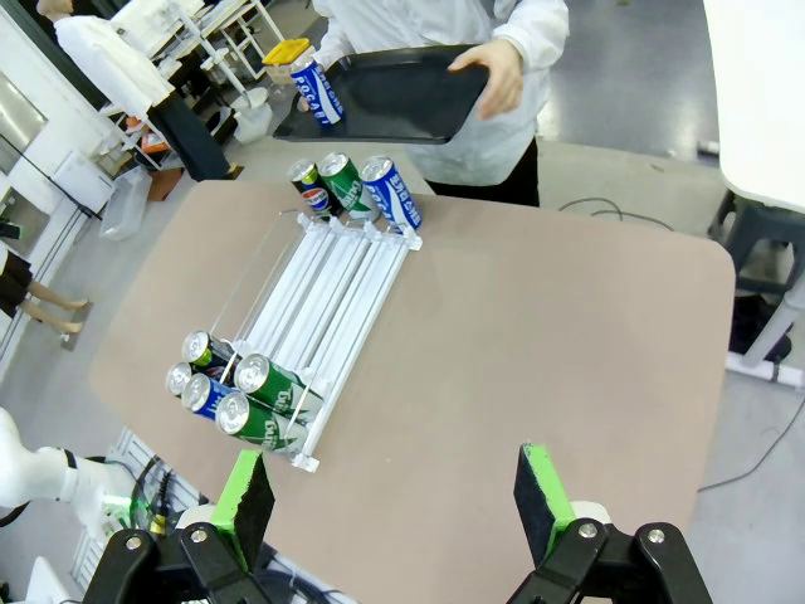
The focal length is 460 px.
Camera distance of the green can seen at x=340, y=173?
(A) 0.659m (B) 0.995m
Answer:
(A)
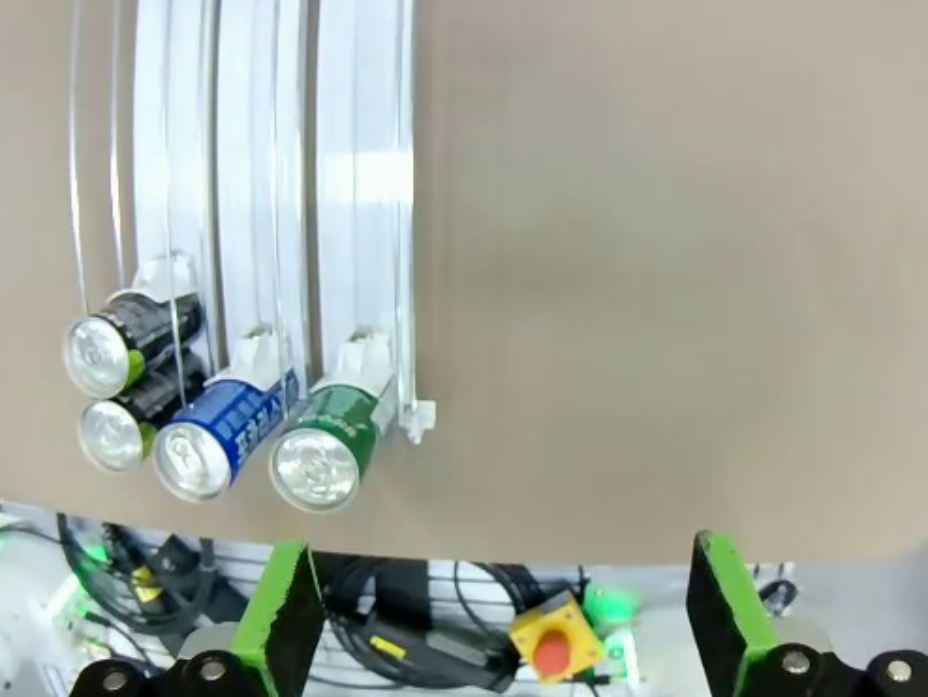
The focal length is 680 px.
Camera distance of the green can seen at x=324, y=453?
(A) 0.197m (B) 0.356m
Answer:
(B)
